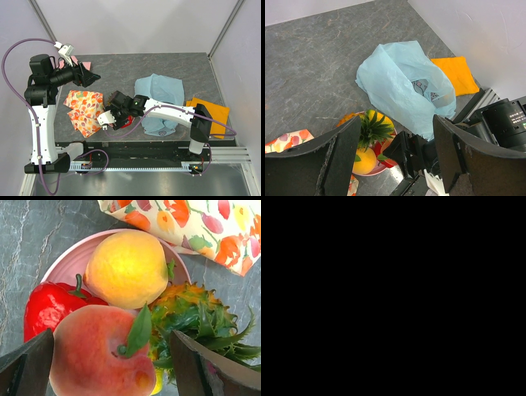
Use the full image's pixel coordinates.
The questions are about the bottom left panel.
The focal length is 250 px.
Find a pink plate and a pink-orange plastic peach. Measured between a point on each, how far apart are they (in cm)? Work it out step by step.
Pink plate: pixel (65, 265), depth ≈ 24.9 cm
Pink-orange plastic peach: pixel (100, 363), depth ≈ 13.3 cm
Offset across the image ≈ 8.2 cm
Depth offset = 24.9 − 13.3 = 11.6 cm
Total distance = √(offset across the image² + depth offset²) = √(8.2² + 11.6²) = 14.2 cm
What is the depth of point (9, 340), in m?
0.269
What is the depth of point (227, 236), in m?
0.299
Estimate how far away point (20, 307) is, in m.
0.264
